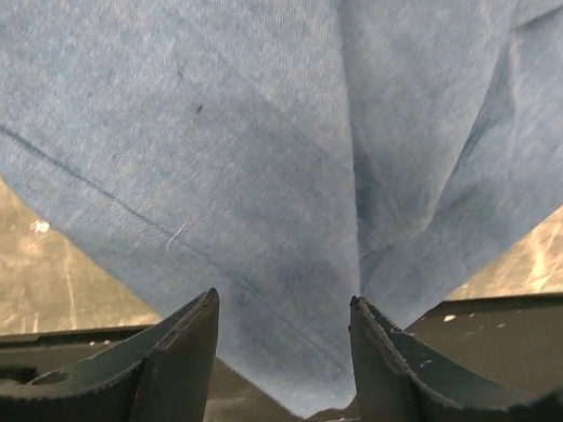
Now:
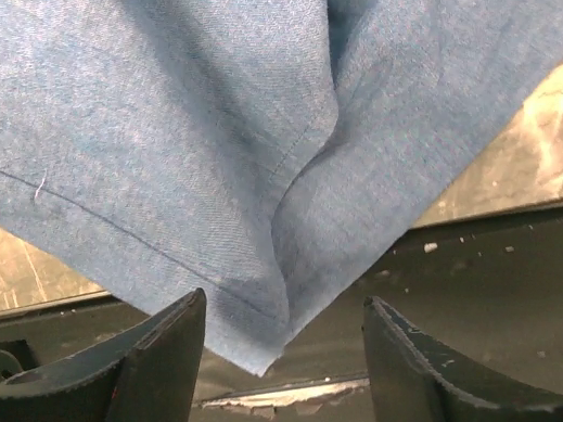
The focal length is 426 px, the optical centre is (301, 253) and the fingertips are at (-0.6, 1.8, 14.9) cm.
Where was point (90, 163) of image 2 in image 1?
[236, 223]
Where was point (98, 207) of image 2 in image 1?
[223, 262]
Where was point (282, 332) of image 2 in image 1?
[343, 383]
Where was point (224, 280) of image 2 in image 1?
[316, 336]
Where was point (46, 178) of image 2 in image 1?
[183, 228]
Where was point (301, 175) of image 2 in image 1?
[372, 252]
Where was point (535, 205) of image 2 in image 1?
[523, 295]
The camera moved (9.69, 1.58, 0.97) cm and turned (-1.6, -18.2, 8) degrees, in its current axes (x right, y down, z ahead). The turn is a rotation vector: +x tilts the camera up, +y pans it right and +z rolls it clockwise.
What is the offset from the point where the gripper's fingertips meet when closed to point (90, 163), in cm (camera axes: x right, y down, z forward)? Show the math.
Match in image 1: (236, 223)
Lens distortion: small
Corrected for the turn = (236, 223) rotated by (1.6, 18.2, -8) degrees = (368, 211)
Disparity in x = 368 - 90 = 278 px
Pixels from centre = 368 - 301 = 67 px
Depth = (focal length * move right - pixels from centre * move ahead) / disparity = (426 * 9.69 - 67 * 0.97) / 278 = (4127.94 - 64.99) / 278 = 4062.95 / 278 = 14.6 cm
Right of the camera = (x - centre x) * depth / focal length = (90 - 301) * 14.6 / 426 = -7.2 cm
Down from the camera = (y - centre y) * depth / focal length = (163 - 253) * 14.6 / 426 = -3.1 cm
From the fingertips = (right, down, depth) - fingertips = (-7.2, -3.1, 14.6) - (-0.6, 1.8, 14.9) = (-6.6, -4.9, -0.3) cm
Between the fingers? no
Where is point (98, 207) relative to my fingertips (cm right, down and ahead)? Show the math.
Match in image 1: (223, 262)
Lens distortion: small
Corrected for the turn = (223, 262) rotated by (1.6, 18.2, -8) degrees = (360, 251)
Disparity in x = 360 - 98 = 262 px
Pixels from centre = 360 - 301 = 59 px
Depth = (focal length * move right - pixels from centre * move ahead) / disparity = (426 * 9.69 - 59 * 0.97) / 262 = (4127.94 - 57.23) / 262 = 4070.71 / 262 = 15.5 cm
Right of the camera = (x - centre x) * depth / focal length = (98 - 301) * 15.5 / 426 = -7.4 cm
Down from the camera = (y - centre y) * depth / focal length = (207 - 253) * 15.5 / 426 = -1.7 cm
From the fingertips = (right, down, depth) - fingertips = (-7.4, -1.7, 15.5) - (-0.6, 1.8, 14.9) = (-6.8, -3.5, 0.6) cm
Between the fingers? no
